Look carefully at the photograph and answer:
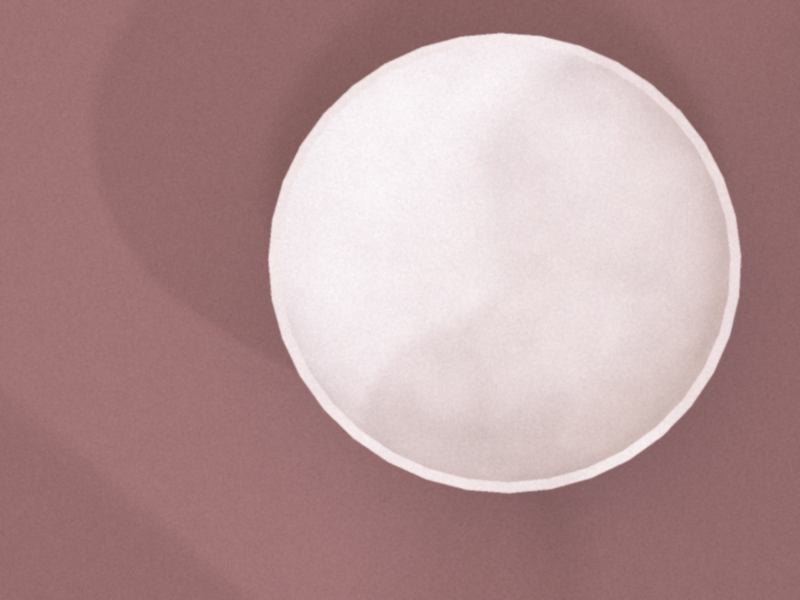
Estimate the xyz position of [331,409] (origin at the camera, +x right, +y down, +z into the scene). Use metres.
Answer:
(-0.020, 0.032, 0.655)

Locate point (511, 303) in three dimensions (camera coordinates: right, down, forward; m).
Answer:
(0.034, 0.001, 0.693)

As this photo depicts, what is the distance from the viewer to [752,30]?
716 mm

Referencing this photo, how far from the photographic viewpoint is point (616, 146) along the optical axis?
0.69 m

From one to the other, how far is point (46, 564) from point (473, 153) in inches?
7.08

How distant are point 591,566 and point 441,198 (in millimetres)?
121

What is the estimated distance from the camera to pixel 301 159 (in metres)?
0.67

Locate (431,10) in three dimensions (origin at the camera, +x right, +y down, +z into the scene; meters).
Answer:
(0.010, -0.091, 0.718)

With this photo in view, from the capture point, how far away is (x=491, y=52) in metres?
0.68

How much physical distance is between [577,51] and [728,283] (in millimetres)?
83

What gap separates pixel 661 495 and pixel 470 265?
9.0cm

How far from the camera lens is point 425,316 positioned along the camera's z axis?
2.272ft

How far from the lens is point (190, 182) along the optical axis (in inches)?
27.79

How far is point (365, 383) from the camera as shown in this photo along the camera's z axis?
0.68m

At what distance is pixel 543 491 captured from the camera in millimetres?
685

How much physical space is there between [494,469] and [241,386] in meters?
0.08

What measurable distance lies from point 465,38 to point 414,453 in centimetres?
12.5

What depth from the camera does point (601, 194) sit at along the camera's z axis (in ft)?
2.29
